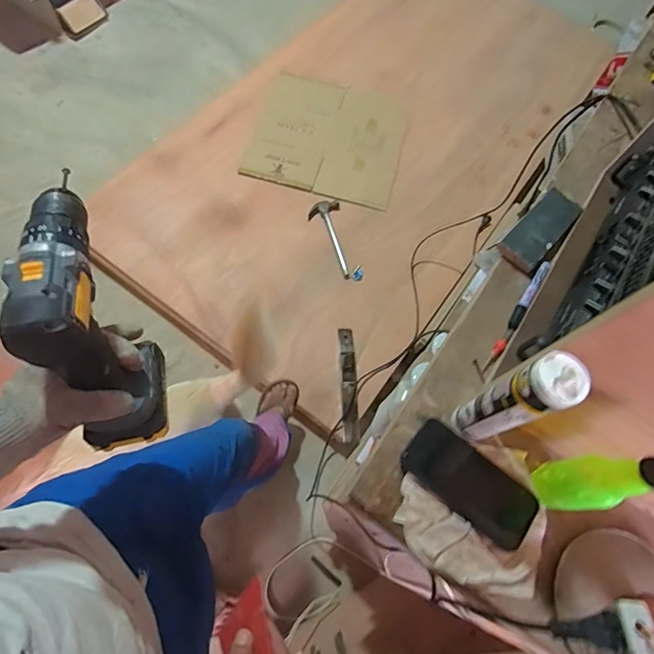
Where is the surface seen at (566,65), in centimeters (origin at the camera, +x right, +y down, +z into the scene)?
(104.2, -113.7, 191.2)

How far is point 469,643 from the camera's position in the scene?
0.621 meters

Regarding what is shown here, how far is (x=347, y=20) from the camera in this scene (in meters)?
1.907

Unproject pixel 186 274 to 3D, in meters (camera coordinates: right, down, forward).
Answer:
(-0.469, -0.175, 1.465)

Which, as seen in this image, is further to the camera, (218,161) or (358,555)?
(218,161)

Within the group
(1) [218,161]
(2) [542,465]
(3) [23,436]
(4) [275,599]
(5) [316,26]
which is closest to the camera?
(3) [23,436]

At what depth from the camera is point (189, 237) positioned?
1.515 m

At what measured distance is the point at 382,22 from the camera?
6.314 ft

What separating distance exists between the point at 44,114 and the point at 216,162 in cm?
82.2

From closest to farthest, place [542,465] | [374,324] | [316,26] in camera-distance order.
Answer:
[542,465], [374,324], [316,26]

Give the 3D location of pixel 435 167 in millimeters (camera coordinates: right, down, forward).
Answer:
(413, -610, 1676)

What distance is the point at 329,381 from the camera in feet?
4.313

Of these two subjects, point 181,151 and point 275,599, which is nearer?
point 275,599

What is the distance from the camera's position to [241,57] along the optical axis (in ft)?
6.269

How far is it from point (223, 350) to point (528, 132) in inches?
57.93

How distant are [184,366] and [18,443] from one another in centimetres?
106.6

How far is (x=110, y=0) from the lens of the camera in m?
1.980

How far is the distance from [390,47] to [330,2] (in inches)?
13.58

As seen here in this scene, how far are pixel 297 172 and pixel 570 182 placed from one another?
1.053 meters

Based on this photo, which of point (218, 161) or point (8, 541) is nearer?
point (8, 541)

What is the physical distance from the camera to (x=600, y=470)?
461 millimetres

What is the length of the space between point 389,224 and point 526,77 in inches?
37.93

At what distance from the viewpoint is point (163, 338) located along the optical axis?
4.665ft
